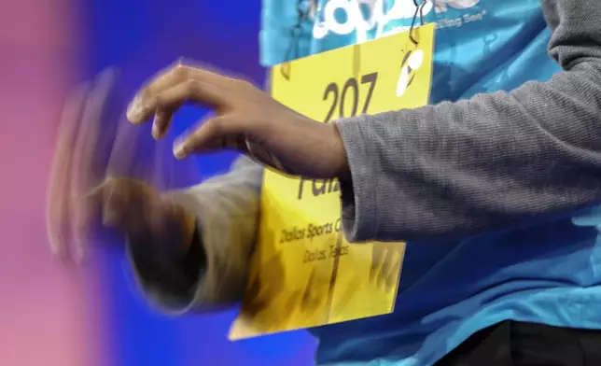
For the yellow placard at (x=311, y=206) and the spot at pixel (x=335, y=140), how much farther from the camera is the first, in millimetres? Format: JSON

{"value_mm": 243}

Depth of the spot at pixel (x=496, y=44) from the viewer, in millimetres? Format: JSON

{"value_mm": 949}

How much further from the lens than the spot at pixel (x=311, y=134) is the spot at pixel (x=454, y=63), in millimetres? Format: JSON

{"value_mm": 192}

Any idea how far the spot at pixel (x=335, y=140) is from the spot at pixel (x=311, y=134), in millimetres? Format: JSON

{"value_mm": 18}

